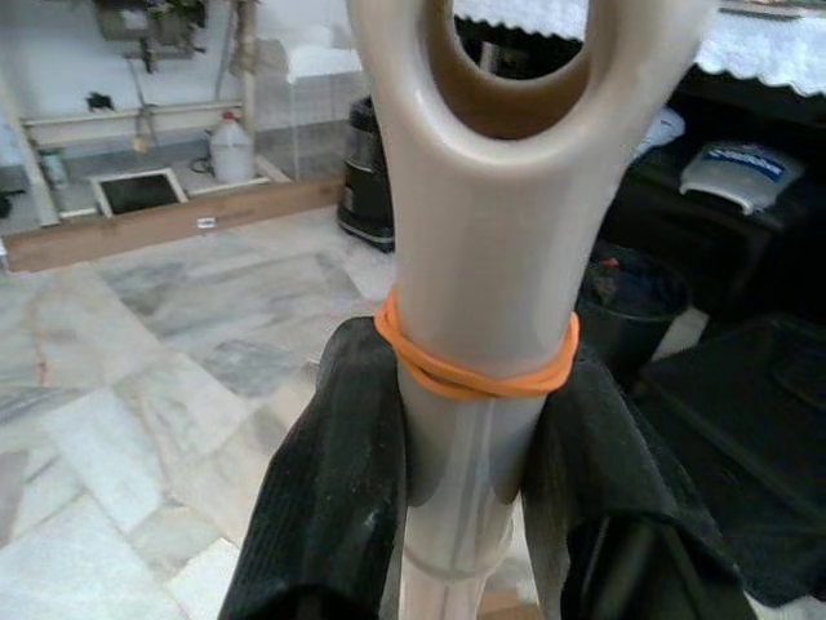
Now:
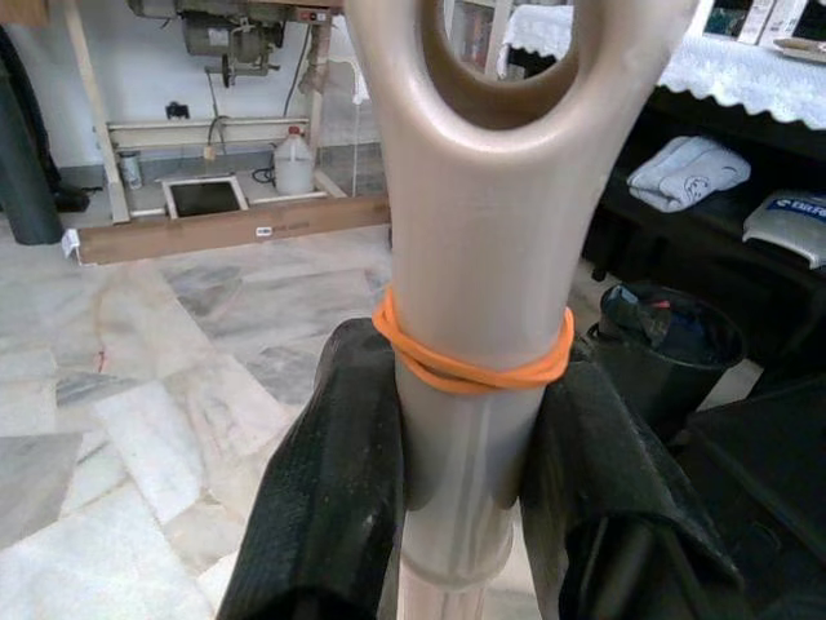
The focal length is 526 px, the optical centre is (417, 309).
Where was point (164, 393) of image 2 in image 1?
[114, 399]
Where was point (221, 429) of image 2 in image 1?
[179, 430]
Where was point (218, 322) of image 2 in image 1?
[166, 320]
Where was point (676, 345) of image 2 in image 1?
[626, 300]
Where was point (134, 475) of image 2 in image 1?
[90, 487]
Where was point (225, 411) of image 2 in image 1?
[182, 411]
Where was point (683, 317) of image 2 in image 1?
[631, 273]
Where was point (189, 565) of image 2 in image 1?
[157, 571]
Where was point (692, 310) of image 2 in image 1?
[640, 266]
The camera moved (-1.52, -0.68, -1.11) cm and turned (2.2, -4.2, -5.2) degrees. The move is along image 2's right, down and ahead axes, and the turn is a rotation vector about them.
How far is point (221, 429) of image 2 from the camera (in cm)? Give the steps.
Match in image 1: (179, 430)
Lens distortion: small
Corrected for the turn = (179, 430) rotated by (-2.2, 4.2, 5.2) degrees = (212, 427)
Shift in x = 212 − 221 = -9 px, too small to triangulate
Depth ≈ 107.5 cm
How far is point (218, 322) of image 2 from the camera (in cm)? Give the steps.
Match in image 1: (166, 320)
Lens distortion: small
Corrected for the turn = (166, 320) rotated by (-2.2, 4.2, 5.2) degrees = (211, 319)
Shift in x = 211 − 218 = -7 px, too small to triangulate
Depth ≈ 135.5 cm
